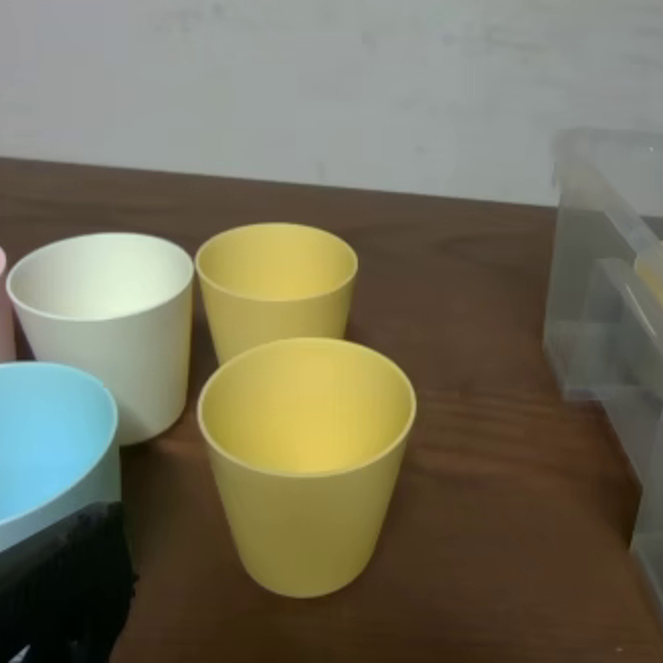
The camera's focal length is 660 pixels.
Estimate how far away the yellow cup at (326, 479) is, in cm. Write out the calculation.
Actual size: about 9.8 cm
Opposite edges: (286, 340), (355, 575)
Apparent size = sqrt((355 - 286)^2 + (575 - 340)^2) = 245 px
Distance = focal length * actual size / apparent size = 660 * 9.8 / 245 = 26.4 cm
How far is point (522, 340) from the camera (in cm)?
43.2
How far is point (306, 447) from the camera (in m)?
0.280
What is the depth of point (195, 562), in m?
0.269
